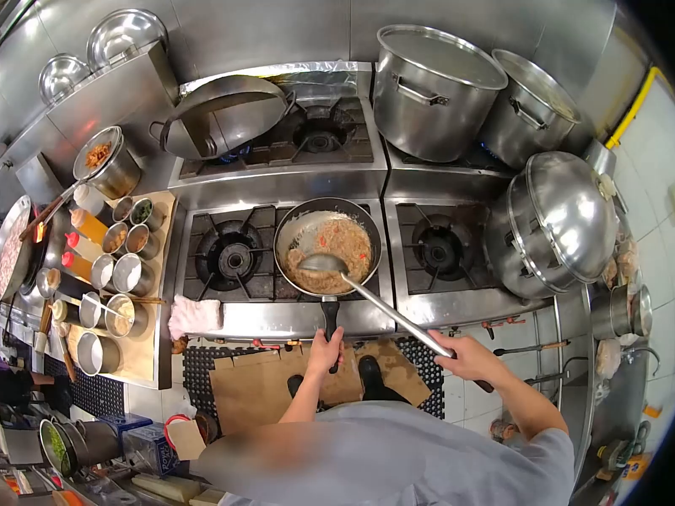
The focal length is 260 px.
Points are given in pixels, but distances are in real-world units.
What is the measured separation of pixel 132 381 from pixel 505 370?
92.2 cm

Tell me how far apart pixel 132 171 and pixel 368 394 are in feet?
4.829

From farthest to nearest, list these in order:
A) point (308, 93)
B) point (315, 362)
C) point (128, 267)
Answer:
1. point (308, 93)
2. point (128, 267)
3. point (315, 362)

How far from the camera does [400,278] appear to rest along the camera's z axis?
2.485 feet

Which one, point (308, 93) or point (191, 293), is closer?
point (191, 293)

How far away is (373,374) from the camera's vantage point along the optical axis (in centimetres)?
124.4

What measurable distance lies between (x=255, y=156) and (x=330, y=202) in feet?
0.914

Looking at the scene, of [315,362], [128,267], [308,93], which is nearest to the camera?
[315,362]

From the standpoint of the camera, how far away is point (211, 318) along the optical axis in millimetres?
662

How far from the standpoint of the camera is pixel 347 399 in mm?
1151

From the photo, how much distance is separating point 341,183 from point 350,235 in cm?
23.5

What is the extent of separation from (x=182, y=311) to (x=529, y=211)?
1.002 metres

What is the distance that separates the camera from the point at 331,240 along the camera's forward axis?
0.747 meters

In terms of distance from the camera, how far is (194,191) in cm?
81.4

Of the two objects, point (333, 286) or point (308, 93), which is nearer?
point (333, 286)

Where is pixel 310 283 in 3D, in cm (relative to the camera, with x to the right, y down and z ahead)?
(-7.1, 8.0, 68.2)

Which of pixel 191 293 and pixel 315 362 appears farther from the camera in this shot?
pixel 191 293

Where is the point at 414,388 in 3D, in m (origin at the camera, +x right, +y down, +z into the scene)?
(0.441, 0.733, 1.255)

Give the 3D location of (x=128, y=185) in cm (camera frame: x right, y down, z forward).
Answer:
(-78.3, -26.3, 73.3)

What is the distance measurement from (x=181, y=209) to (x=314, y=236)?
478 millimetres

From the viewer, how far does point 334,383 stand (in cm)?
116.6

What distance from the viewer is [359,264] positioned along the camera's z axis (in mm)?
716

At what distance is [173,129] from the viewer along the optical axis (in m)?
0.730
